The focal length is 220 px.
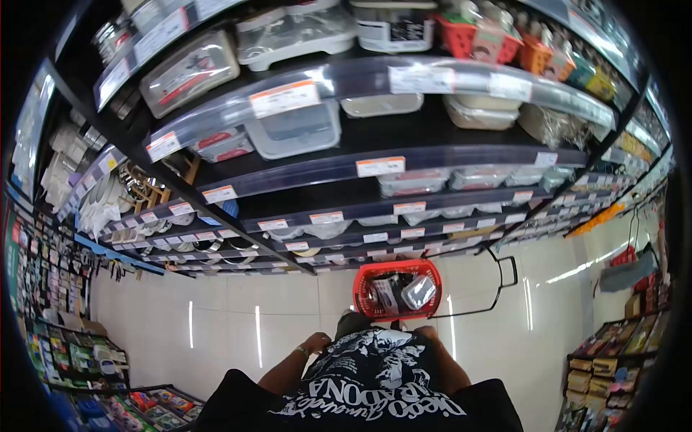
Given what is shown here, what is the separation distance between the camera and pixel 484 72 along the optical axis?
0.22 metres

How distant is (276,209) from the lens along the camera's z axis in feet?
2.49

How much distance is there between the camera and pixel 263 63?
11.15 inches

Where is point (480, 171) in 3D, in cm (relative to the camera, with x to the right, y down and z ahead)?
(35.8, -13.2, 48.8)

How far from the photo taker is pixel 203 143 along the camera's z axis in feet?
1.36

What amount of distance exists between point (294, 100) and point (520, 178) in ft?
2.23

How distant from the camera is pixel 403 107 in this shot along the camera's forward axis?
433 millimetres

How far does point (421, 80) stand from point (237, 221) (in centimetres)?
64.8

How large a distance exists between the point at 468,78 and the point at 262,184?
45.4cm

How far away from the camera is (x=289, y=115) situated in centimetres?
43.3

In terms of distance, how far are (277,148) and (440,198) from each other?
486 mm

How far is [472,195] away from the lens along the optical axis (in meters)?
0.65

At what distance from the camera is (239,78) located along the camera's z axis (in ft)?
0.98

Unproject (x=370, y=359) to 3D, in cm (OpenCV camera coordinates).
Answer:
(5.0, 25.0, 34.6)

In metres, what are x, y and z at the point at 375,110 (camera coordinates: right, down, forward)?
(0.072, -0.247, 0.444)

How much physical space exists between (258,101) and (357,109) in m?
0.25

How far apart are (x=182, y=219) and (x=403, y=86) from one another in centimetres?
89.2

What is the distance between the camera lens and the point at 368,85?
0.26 meters
